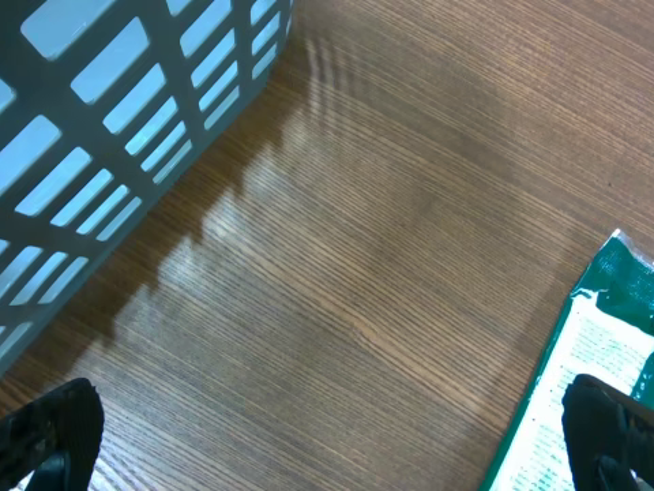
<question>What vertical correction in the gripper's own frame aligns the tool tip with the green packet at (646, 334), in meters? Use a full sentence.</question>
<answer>The gripper's vertical error to the green packet at (646, 334), expressed in its own frame, is 0.088 m down.</answer>
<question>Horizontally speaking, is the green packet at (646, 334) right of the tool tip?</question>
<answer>yes</answer>
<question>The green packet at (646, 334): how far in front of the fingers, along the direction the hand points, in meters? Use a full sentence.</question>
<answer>The fingertips would come level with the green packet at (646, 334) after a forward move of 0.138 m.</answer>
